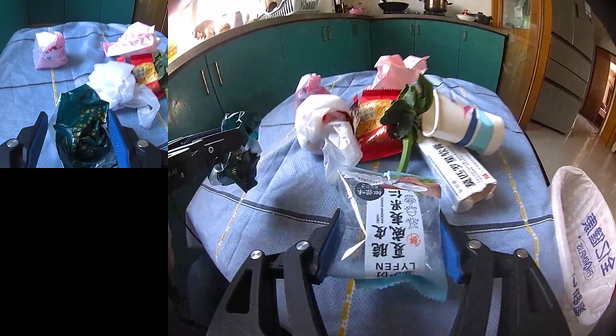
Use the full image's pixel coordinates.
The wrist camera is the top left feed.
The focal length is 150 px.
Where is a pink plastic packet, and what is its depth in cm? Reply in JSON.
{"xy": [50, 52], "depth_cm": 27.1}
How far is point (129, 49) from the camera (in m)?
0.257
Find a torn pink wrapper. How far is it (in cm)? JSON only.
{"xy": [134, 41], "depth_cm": 25.0}
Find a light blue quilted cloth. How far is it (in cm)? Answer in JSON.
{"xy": [15, 77], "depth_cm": 27.4}
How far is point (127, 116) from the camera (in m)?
0.215
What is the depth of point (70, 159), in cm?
10.1
